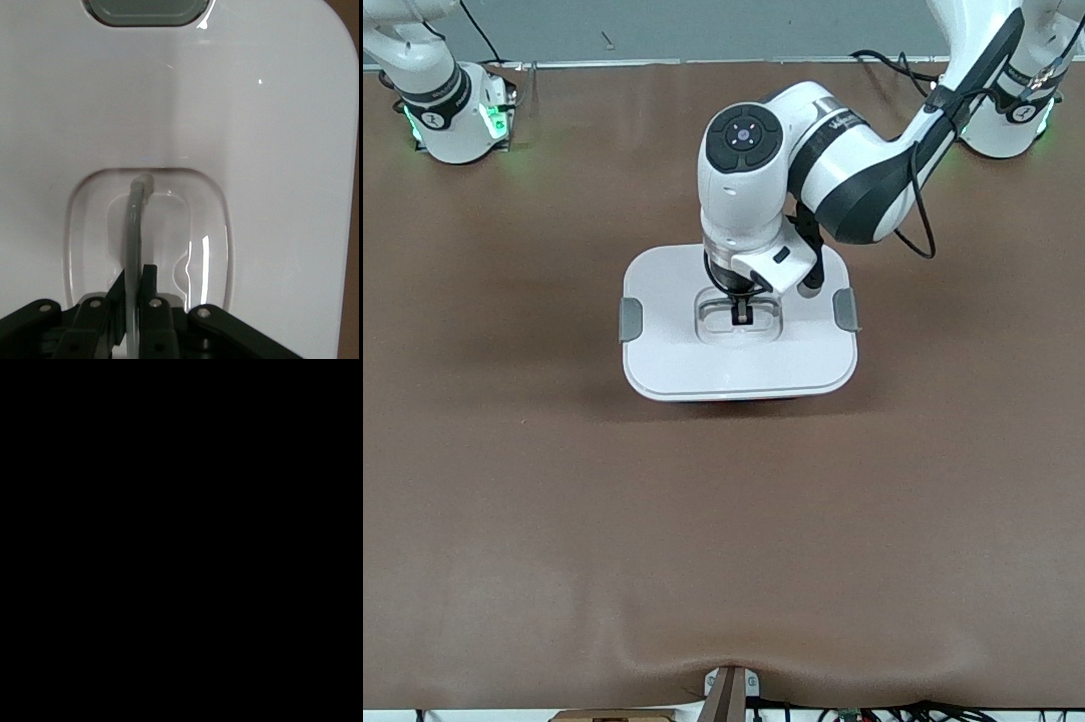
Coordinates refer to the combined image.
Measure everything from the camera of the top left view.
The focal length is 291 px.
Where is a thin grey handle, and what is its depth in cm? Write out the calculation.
Position in the image: (135, 224)
Opposite edges: (127, 339), (142, 174)
Span in pixels = √((142 - 127)² + (339 - 174)²) = 166 px
Real span ≈ 8.4 cm
Depth = focal length × real span / span in pixels = 291 × 8.4 / 166 = 14.7 cm
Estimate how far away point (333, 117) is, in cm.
16.2
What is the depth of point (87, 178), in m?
0.17
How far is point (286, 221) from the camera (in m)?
0.17
